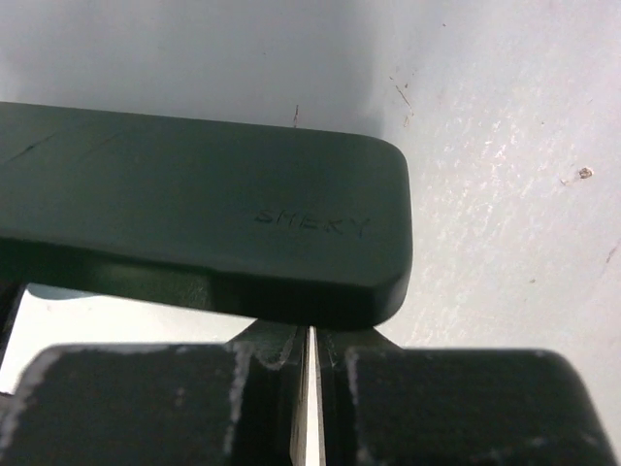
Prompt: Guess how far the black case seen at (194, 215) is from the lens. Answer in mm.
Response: 89 millimetres.

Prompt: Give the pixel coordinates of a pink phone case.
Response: This image doesn't seem to have a pink phone case in it.

